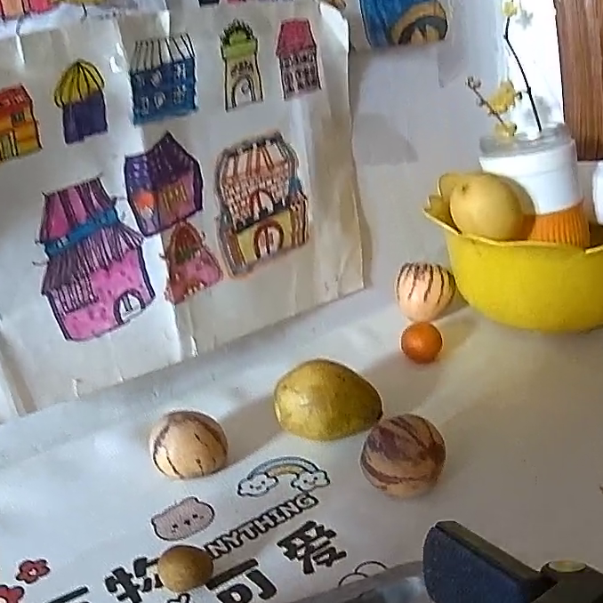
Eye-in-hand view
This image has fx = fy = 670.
I need the width of the green fruit located at (322, 398). Reply in plain English. Around 2.7 inches across.
what depth is the green fruit located at (322, 398) at
Reply in plain English. It's 16.7 inches away.
Quick one: depth of the yellow bowl located at (539, 286)? Reply in plain English. 18.0 inches, roughly.
Estimate the real-world distance between the yellow bowl located at (539, 286) and the green fruit located at (322, 398). Reply in plain English. ~7.8 inches
